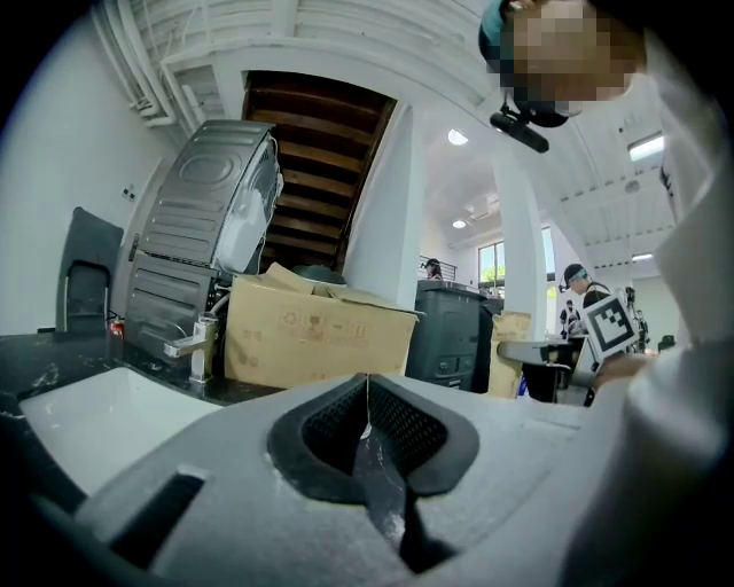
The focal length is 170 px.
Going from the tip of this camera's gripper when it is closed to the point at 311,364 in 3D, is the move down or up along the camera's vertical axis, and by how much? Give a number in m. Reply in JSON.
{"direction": "down", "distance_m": 0.144}

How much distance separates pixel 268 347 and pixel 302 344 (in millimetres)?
90

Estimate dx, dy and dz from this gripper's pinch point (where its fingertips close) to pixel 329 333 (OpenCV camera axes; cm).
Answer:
(-10.4, 5.8, 32.1)

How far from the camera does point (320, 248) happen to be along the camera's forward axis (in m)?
2.26

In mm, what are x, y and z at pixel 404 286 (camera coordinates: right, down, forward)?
(167, -16, 772)

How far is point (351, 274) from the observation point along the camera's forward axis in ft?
6.16

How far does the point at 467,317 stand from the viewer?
3.292 ft

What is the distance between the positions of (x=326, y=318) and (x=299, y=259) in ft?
7.41

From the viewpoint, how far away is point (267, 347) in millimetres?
400

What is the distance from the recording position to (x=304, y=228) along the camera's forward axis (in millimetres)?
1993

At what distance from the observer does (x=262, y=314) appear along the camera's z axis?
1.298 feet

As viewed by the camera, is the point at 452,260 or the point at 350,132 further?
the point at 452,260

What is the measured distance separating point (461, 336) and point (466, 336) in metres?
0.05

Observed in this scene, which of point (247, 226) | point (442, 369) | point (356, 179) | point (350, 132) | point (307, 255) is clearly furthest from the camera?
point (307, 255)

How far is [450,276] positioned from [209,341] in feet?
14.90

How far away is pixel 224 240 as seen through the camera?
0.62 metres

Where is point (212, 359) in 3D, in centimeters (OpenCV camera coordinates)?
(-40.8, 18.5, 35.0)

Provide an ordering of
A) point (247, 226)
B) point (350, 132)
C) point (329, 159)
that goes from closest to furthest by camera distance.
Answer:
point (247, 226) → point (350, 132) → point (329, 159)

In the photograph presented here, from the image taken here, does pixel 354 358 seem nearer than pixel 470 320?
Yes

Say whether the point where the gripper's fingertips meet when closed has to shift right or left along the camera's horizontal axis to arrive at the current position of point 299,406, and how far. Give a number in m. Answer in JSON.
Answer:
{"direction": "left", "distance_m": 0.039}

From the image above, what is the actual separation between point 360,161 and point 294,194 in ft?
2.69

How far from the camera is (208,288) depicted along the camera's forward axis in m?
0.57

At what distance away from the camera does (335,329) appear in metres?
0.43

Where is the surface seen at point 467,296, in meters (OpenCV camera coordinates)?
(0.632, 0.044, 1.008)

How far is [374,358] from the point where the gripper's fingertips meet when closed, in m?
0.39

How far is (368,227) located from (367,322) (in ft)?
4.24

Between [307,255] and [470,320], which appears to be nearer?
[470,320]
